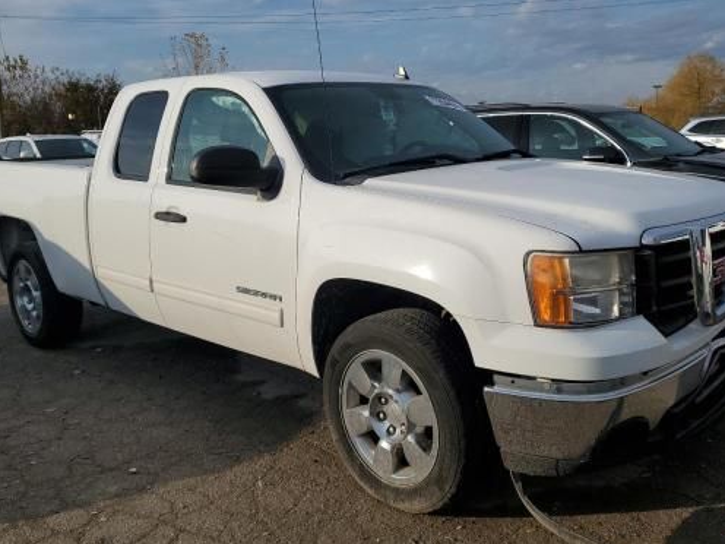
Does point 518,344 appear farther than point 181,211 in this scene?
No

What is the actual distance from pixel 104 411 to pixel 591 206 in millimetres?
3149

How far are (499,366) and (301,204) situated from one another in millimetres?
1254

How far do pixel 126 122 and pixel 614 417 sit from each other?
345 cm

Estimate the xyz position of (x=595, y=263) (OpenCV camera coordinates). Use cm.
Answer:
(83, -3, 275)

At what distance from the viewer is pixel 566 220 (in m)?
2.85

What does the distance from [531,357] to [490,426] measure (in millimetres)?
439

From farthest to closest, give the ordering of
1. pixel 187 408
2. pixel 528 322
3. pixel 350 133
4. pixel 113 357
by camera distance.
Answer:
1. pixel 113 357
2. pixel 187 408
3. pixel 350 133
4. pixel 528 322

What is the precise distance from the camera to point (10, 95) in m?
42.6

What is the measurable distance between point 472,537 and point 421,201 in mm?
1369

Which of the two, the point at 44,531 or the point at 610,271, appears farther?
the point at 44,531

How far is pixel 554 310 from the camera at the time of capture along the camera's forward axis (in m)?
2.71

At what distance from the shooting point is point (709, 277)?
306 centimetres

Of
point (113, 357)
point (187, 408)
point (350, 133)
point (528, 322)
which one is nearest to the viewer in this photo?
point (528, 322)

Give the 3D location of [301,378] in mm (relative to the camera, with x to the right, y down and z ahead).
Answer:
(-399, 697, 5089)

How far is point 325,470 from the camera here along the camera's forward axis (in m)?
3.75

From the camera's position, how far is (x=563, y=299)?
8.88 feet

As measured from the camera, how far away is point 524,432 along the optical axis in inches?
110

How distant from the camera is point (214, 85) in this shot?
13.9ft

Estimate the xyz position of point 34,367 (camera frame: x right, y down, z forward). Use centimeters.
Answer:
(-234, 68, 555)

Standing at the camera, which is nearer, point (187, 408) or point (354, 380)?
point (354, 380)

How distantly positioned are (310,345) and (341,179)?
2.59 feet

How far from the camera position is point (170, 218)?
4.20 m
